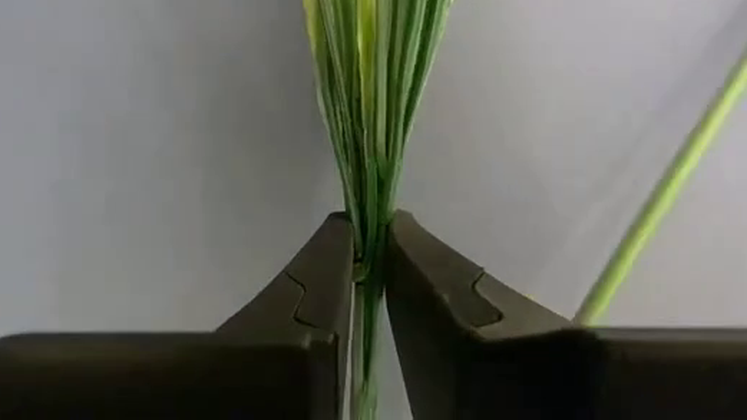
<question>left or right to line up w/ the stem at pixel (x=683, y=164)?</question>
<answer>right</answer>
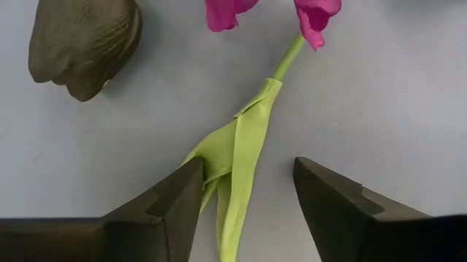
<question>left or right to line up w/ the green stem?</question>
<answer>right</answer>
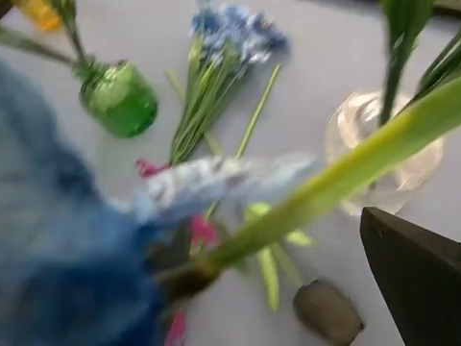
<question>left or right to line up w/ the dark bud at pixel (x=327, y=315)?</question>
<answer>right</answer>
